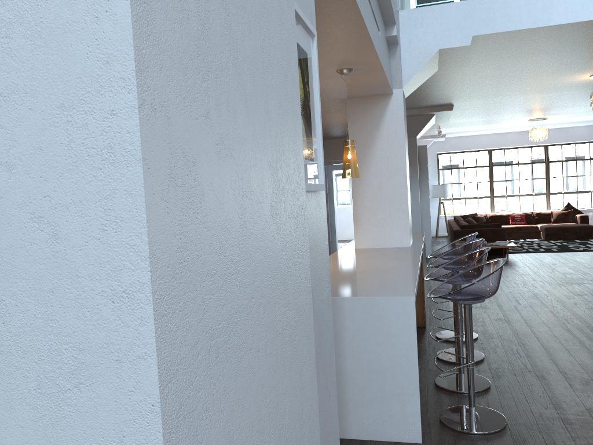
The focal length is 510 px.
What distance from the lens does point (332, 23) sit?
3.11 metres

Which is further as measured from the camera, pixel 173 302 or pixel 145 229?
pixel 173 302

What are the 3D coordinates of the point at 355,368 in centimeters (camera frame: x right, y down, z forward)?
(35, 87, 305)

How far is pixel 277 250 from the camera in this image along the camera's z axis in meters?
0.83

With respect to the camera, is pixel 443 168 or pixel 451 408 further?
pixel 443 168

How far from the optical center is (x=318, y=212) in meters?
1.60

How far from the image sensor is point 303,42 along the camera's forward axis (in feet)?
4.83

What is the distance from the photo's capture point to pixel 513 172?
15434 mm

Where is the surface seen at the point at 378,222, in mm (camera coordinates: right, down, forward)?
(889, -3, 5571)

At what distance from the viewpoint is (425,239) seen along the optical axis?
11153 millimetres

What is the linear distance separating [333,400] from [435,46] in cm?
454

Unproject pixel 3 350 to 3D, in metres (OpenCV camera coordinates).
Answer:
(-0.29, 0.12, 0.50)

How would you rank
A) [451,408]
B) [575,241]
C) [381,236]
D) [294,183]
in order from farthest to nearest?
1. [575,241]
2. [381,236]
3. [451,408]
4. [294,183]

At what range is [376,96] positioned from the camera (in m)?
5.49

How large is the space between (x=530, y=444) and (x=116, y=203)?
3.12 metres

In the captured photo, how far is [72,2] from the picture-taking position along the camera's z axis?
0.46 m

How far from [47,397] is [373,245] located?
17.1 feet

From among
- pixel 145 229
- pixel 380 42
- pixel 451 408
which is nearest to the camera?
pixel 145 229

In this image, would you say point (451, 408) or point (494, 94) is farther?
point (494, 94)

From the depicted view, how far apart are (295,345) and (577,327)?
5.15 metres

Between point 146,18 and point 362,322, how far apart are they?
107 inches

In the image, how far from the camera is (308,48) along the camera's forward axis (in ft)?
5.01

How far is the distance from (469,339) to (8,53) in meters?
3.15
